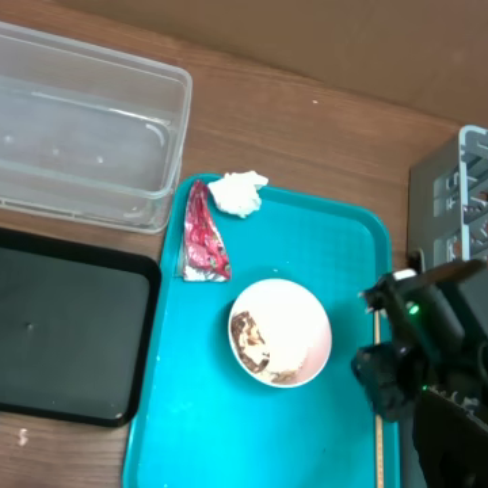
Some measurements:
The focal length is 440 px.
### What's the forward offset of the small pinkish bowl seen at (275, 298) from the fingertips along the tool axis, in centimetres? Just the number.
37.0

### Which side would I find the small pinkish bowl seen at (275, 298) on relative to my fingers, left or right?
right

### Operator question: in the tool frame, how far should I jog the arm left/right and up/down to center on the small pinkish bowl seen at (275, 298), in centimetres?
right: 8.2, down: 21.4

